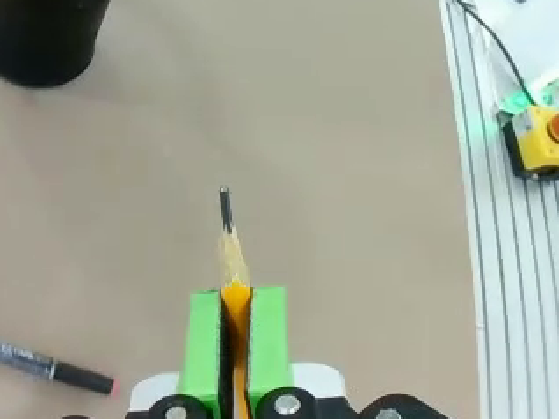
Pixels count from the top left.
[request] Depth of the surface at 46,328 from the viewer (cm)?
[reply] Approx. 32.9 cm.
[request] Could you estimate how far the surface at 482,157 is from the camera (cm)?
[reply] Approx. 75.7 cm.
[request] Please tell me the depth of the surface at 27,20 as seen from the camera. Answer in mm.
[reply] Approx. 324 mm.
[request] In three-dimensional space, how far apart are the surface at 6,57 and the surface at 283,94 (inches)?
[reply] Approx. 8.1 in.
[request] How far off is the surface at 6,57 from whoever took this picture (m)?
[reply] Approx. 0.355 m.
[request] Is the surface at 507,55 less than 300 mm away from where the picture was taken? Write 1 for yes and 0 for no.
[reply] 0
